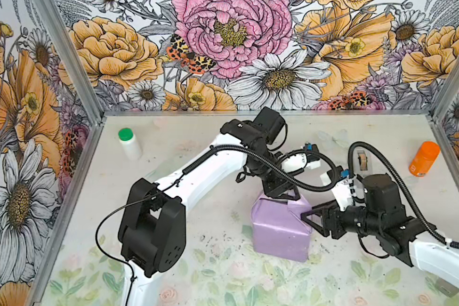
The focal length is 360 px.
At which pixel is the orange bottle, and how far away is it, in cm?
(425, 156), 102.0 cm
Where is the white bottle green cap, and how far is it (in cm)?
(128, 141), 105.7 cm
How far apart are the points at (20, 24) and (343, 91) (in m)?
0.953
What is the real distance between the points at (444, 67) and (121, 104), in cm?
109.2
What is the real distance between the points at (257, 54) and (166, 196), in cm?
68.6
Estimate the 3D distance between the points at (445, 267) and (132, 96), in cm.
105.4
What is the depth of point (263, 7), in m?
1.000
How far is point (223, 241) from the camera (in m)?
0.941
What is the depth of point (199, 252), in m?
0.922
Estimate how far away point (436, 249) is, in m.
0.578
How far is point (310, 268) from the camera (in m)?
0.895
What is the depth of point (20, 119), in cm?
87.6
